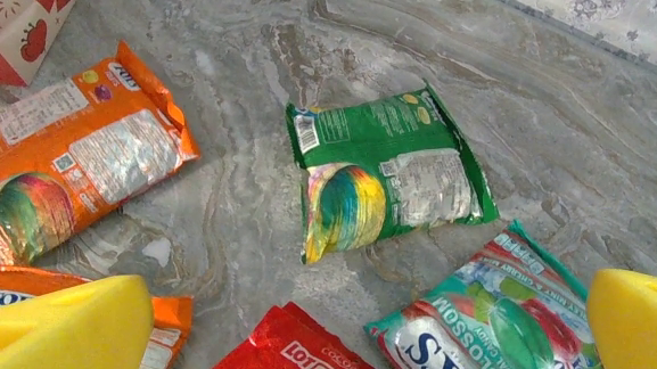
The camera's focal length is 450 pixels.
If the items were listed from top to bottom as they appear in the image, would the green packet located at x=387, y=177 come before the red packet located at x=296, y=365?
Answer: yes
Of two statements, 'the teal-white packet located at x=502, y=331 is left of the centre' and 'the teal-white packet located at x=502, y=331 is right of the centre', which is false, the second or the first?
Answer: the first
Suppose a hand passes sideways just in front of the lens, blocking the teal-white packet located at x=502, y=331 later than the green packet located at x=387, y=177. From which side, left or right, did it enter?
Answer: left
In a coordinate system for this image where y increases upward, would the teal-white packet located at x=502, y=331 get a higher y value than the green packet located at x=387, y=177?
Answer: no
